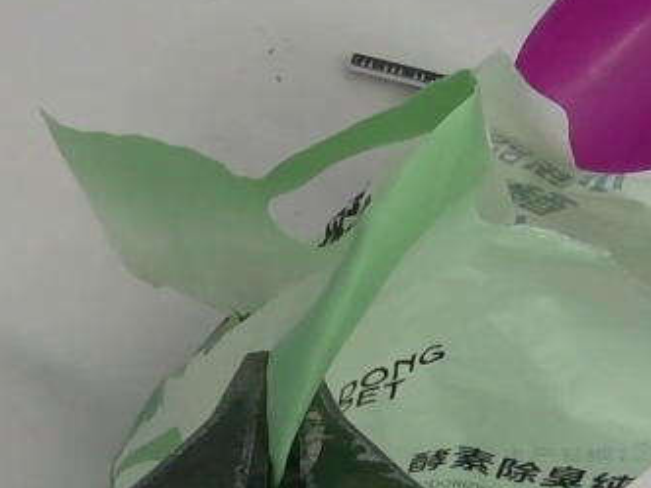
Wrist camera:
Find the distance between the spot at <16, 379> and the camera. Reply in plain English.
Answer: The camera depth at the spot at <16, 379> is 40.7 centimetres.
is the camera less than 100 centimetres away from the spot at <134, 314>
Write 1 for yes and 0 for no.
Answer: 1
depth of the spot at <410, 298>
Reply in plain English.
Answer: The depth of the spot at <410, 298> is 17.4 centimetres.
